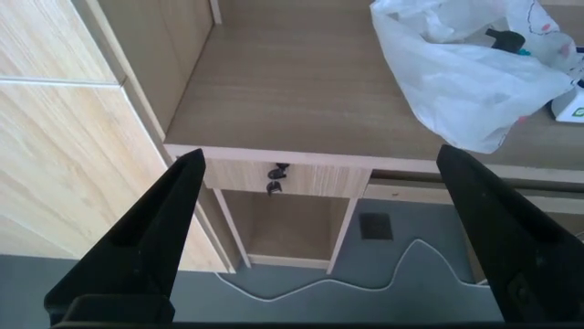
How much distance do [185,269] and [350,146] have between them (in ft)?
2.21

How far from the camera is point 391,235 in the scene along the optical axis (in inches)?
41.66

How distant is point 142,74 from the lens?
362 millimetres

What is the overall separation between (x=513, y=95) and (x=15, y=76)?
1.891 ft

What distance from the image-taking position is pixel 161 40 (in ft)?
1.32

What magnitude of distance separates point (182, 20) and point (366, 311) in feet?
2.92

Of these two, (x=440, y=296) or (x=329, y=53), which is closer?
(x=329, y=53)

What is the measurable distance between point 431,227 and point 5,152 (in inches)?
44.56

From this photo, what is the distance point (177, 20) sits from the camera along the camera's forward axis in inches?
17.49

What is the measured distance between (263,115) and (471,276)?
2.984ft

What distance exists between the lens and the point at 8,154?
17.79 inches

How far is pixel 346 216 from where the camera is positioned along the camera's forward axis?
0.63 meters

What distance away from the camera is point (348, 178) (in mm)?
489

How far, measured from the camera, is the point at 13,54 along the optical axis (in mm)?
311

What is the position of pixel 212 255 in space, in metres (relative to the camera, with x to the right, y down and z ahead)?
(-0.216, 0.219, 0.768)

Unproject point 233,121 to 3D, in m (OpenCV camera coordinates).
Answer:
(-0.095, -0.071, 0.449)

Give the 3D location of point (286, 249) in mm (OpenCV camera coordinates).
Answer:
(-30, 239, 900)

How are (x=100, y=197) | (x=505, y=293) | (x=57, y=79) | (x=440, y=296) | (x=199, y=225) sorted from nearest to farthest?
(x=505, y=293) → (x=57, y=79) → (x=100, y=197) → (x=199, y=225) → (x=440, y=296)

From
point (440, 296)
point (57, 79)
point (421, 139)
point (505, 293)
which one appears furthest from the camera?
point (440, 296)

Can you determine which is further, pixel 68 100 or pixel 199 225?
pixel 199 225

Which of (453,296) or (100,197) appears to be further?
(453,296)

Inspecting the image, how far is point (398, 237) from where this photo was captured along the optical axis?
41.58 inches

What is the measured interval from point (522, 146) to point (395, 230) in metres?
0.67
